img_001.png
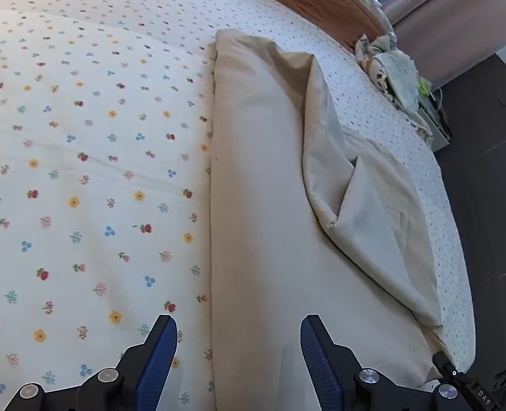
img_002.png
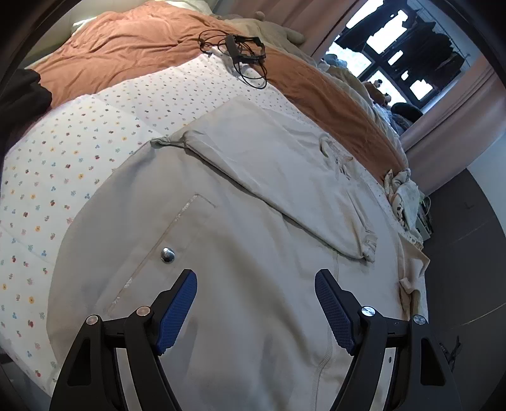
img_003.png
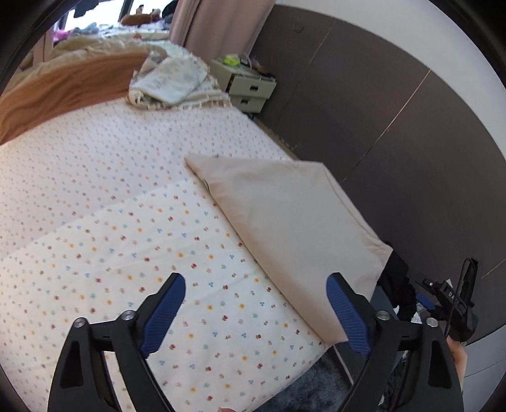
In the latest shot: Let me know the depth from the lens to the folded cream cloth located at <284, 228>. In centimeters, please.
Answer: 33.4 cm.
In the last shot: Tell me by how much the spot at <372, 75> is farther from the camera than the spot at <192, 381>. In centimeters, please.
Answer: 61.9 cm.
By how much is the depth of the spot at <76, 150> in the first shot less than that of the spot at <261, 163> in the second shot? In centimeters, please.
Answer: 17.1 cm.
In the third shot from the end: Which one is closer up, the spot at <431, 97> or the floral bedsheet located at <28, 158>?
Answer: The floral bedsheet located at <28, 158>.
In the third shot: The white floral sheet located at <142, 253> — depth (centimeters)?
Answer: 23.7 cm.
